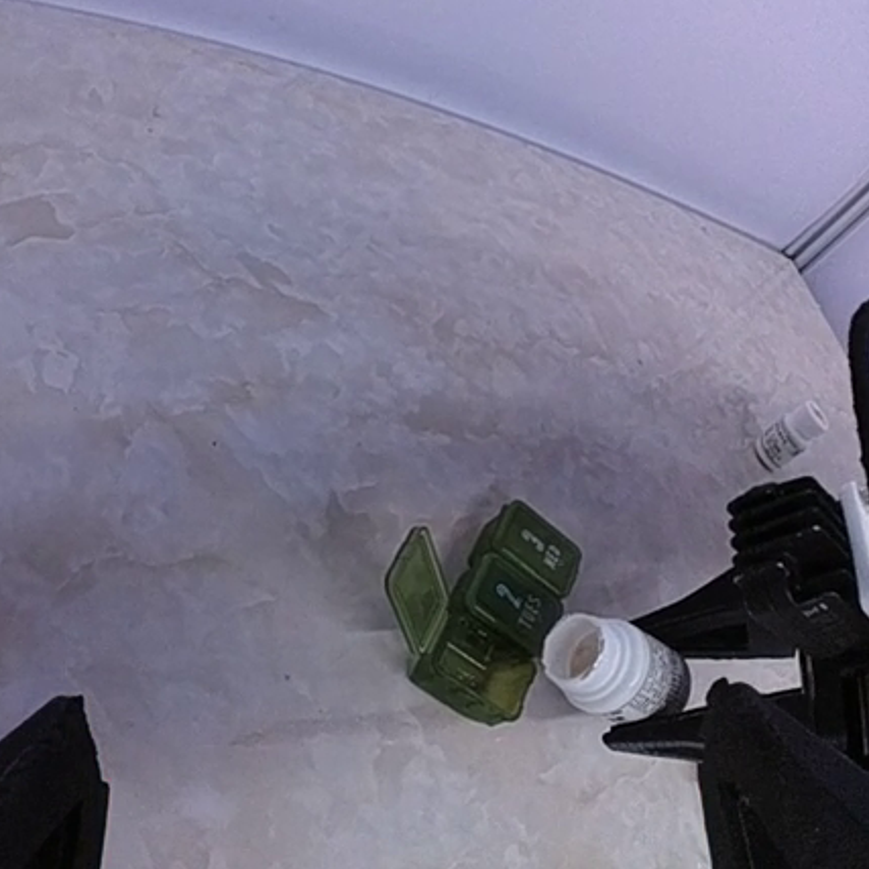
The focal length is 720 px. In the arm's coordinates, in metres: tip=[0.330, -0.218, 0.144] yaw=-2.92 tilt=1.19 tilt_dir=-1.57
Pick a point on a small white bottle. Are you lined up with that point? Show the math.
Small white bottle: pixel (784, 442)
Going straight down, the gripper lands at: (184, 803)
Error right in the image ≈ 0.365 m
Error up in the image ≈ 0.222 m
Image right, in the arm's axes = (cos(yaw), sin(yaw)) = (cos(-2.92), sin(-2.92)) = (-0.976, -0.220)
Image up, in the arm's axes = (-sin(yaw), cos(yaw)) = (0.220, -0.976)
Move = error right × image right + error up × image up = 0.365 × (-0.976, -0.220) + 0.222 × (0.220, -0.976) = (-0.307, -0.297) m
New position = tip + move = (0.330, -0.218) + (-0.307, -0.297) = (0.023, -0.515) m
Distance to move = √((-0.307)² + (-0.297)²) = 0.427 m
Lined up (within 0.02 m)? 0.427 ≥ 0.02, so no
